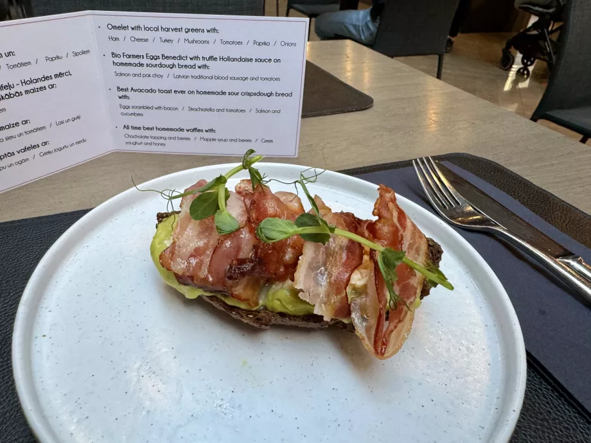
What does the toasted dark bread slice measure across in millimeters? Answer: Something like 85 millimeters.
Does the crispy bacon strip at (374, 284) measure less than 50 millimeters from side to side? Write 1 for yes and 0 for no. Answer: 1
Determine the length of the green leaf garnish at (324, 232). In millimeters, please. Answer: It's about 98 millimeters long.
